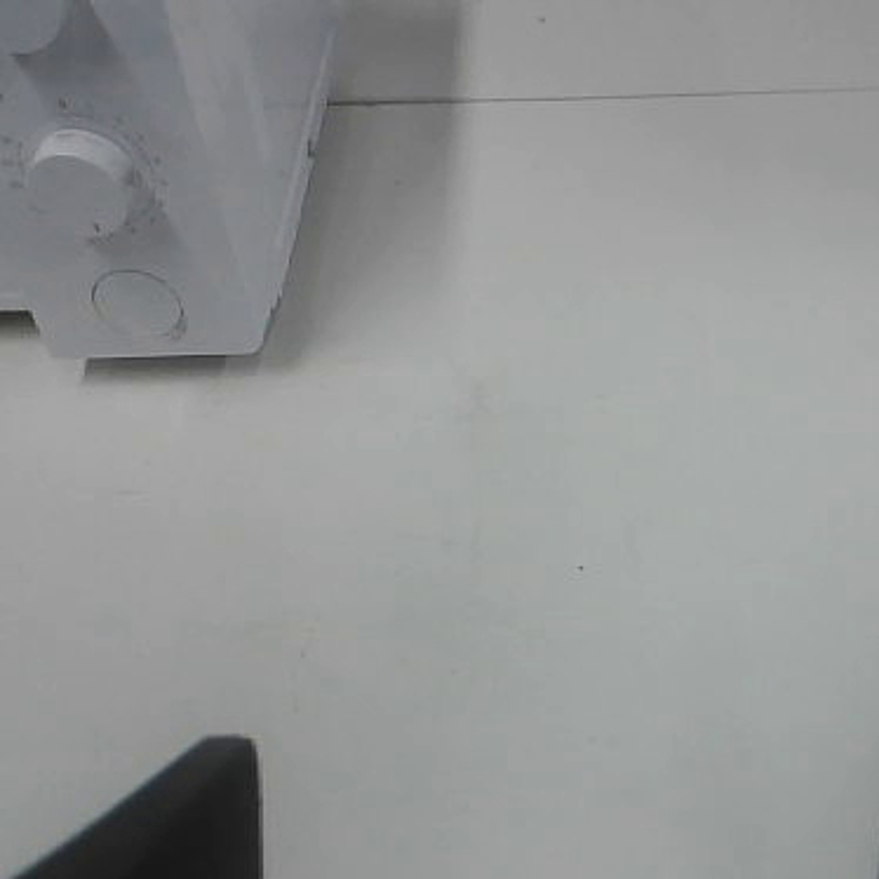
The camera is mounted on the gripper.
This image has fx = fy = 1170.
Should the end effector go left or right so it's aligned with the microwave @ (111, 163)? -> left
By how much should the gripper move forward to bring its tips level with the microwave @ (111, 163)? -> 349 millimeters
